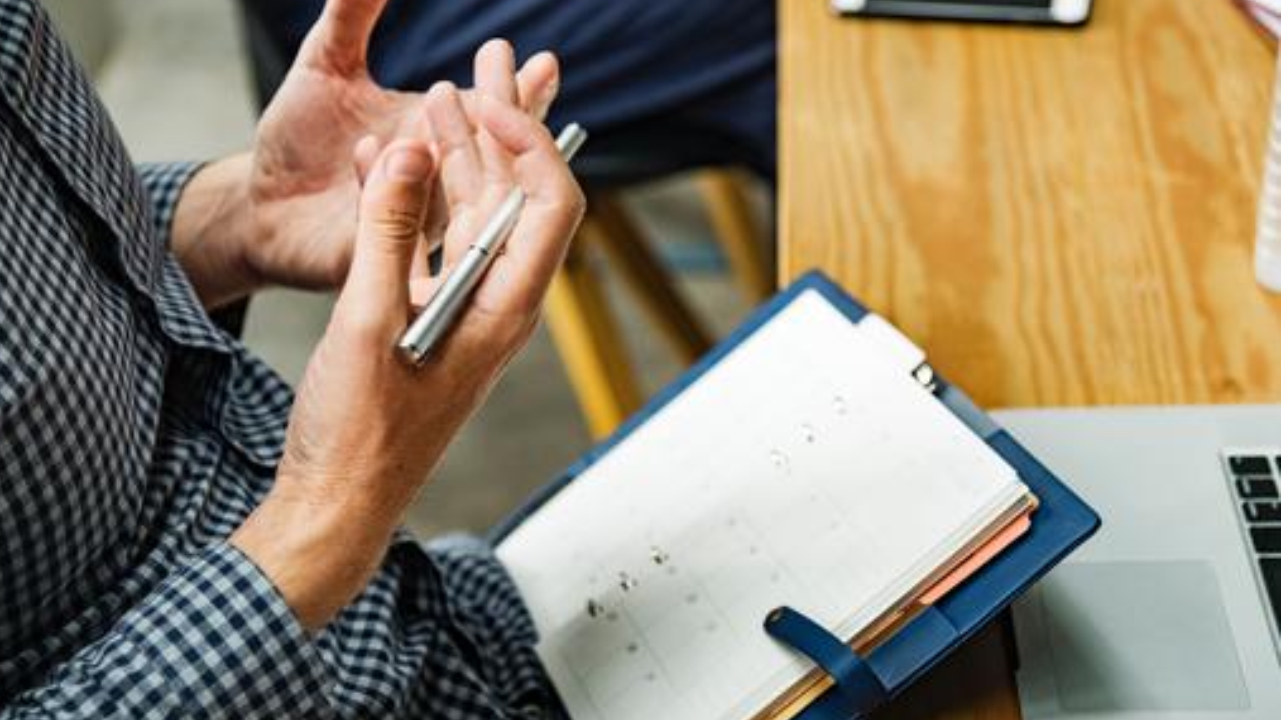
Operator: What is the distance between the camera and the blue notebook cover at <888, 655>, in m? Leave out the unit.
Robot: 1.16
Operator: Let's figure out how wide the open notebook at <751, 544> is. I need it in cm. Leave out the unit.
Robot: 12
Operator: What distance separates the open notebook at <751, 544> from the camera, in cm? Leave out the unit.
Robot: 122
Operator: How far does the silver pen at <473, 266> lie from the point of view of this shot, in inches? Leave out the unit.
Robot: 46
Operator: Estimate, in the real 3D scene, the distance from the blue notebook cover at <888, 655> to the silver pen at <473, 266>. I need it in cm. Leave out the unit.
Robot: 22
